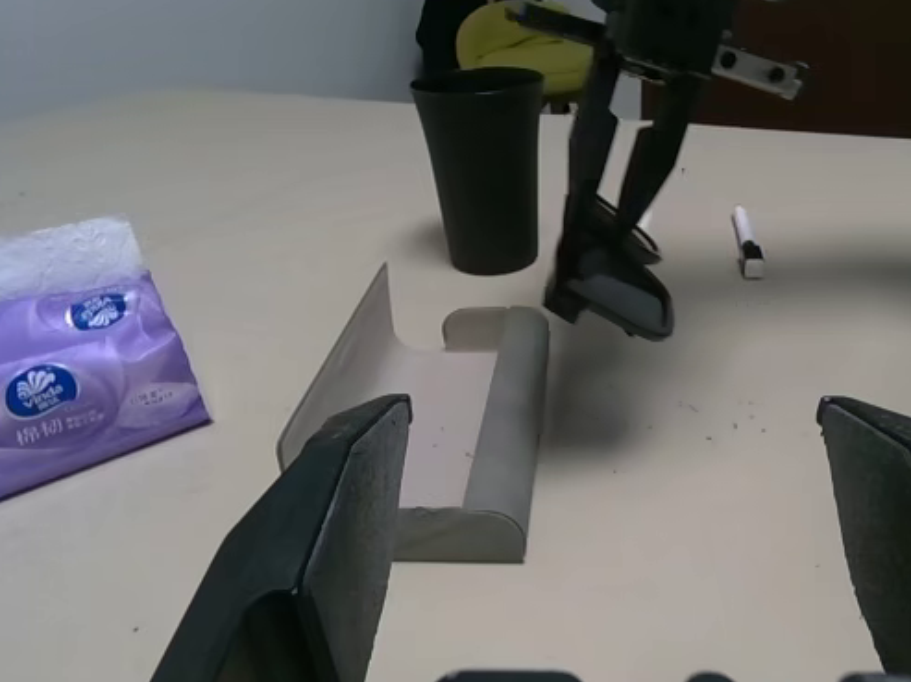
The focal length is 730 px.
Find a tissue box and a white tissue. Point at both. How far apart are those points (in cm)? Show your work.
Tissue box: pixel (85, 379), depth: about 30.4 cm
White tissue: pixel (93, 254), depth: about 33.1 cm
Offset across the image: about 6.0 cm
Depth offset = 33.1 - 30.4 = 2.7 cm
Distance = sqrt(offset across the image^2 + depth offset^2) = sqrt(6.0^2 + 2.7^2) = 6.6 cm
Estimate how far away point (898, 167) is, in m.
0.62
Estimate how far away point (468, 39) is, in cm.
174.9
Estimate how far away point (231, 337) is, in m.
0.42
